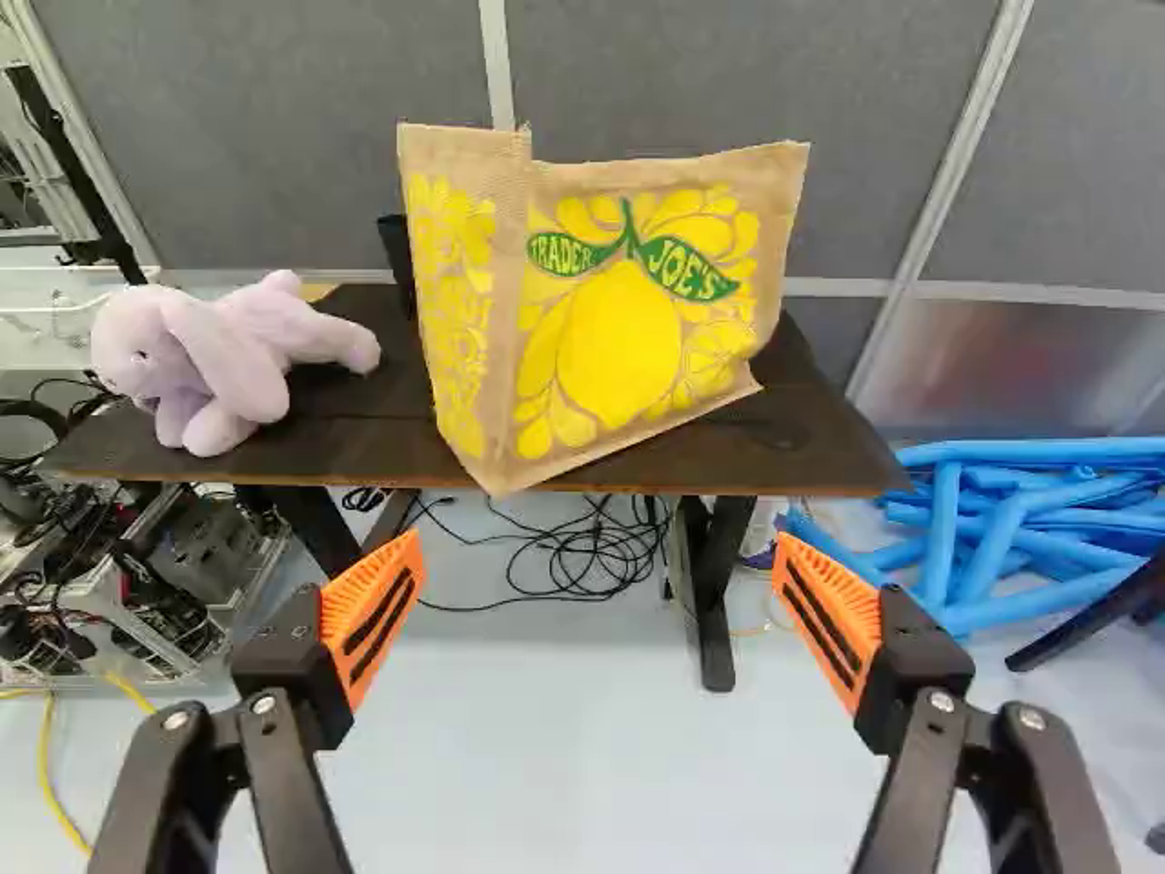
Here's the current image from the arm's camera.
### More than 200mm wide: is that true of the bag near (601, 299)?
Yep

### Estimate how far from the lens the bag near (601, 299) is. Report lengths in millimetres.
It's about 493mm away.

